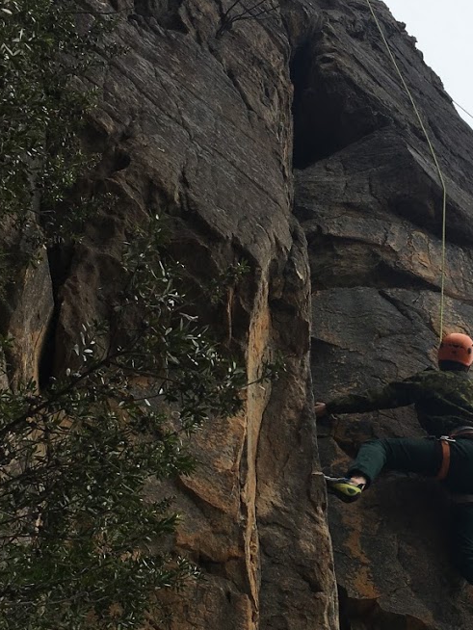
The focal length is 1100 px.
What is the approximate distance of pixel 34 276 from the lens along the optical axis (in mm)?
6726

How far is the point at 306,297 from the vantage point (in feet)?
31.5

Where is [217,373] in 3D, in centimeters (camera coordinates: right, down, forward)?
(-12, 37, 695)

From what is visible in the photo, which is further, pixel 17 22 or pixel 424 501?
pixel 424 501

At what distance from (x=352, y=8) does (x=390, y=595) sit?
36.7ft

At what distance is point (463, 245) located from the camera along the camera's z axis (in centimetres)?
1304

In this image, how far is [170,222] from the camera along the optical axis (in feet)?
25.8

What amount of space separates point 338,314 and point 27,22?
6.30 m

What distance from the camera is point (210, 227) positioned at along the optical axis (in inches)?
328

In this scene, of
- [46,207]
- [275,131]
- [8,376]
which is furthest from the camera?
[275,131]

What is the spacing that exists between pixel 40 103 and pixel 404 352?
20.8 feet

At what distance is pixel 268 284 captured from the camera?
9.13 meters

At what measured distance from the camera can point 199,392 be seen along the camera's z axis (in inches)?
192

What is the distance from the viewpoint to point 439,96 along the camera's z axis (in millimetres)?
17499

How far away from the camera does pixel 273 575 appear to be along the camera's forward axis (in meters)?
7.81

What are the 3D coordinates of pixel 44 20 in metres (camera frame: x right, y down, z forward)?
(-1.05, -1.62, 6.40)

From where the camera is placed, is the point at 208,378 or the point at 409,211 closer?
the point at 208,378

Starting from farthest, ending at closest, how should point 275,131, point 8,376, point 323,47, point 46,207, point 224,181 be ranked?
point 323,47 > point 275,131 > point 224,181 > point 46,207 > point 8,376

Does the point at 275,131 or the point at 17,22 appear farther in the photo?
the point at 275,131

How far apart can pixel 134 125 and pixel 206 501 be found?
2.91 metres

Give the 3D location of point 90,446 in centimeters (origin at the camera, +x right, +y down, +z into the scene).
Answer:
(-63, 57, 479)

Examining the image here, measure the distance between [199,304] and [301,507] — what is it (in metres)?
1.74

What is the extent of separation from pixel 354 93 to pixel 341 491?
23.7 ft
